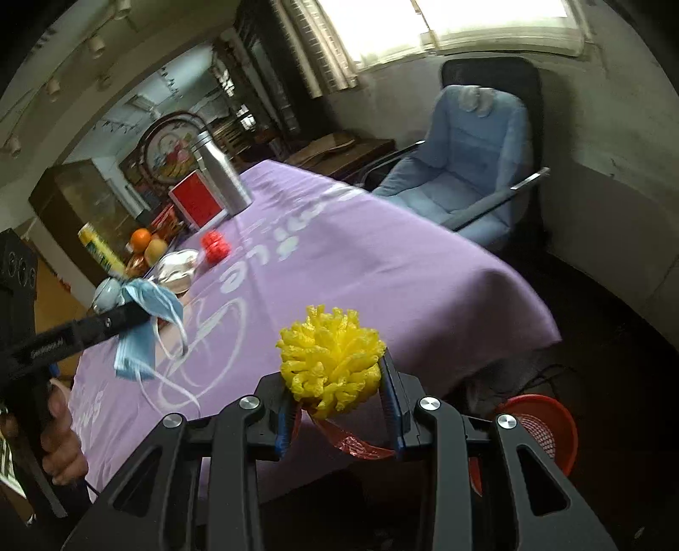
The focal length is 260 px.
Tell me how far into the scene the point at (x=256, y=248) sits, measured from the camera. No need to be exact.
Approx. 375mm
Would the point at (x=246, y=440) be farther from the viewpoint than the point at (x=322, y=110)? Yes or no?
No
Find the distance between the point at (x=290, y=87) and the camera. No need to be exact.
Approx. 1386mm
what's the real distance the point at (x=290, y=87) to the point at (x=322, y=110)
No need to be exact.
Approx. 305mm
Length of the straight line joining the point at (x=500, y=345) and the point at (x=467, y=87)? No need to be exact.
Approx. 707mm
